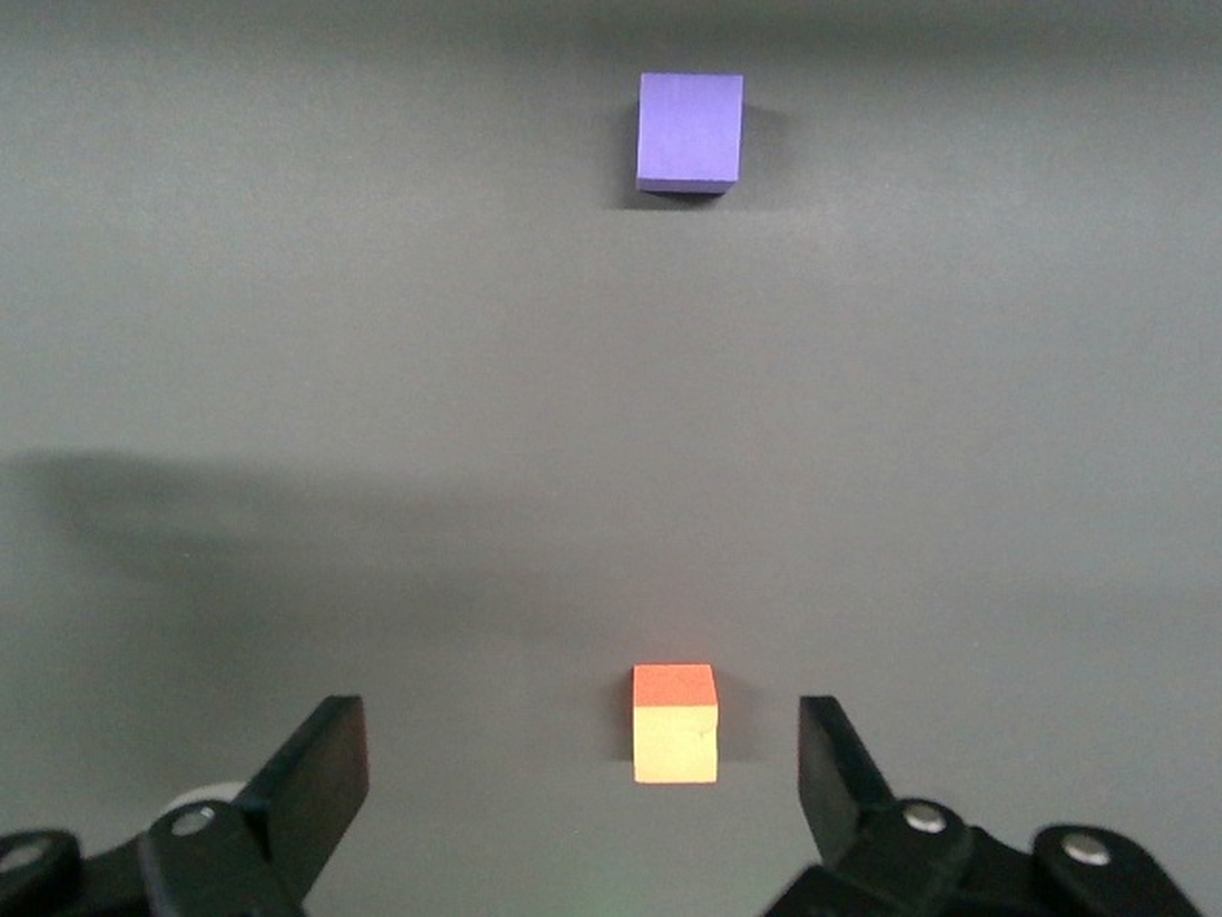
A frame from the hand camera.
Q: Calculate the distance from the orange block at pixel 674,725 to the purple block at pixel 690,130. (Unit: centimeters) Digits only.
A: 39.9
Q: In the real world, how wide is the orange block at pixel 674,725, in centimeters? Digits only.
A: 6.2
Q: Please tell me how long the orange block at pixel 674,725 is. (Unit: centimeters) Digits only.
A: 8.7
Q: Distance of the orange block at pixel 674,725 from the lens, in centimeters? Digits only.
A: 53.1
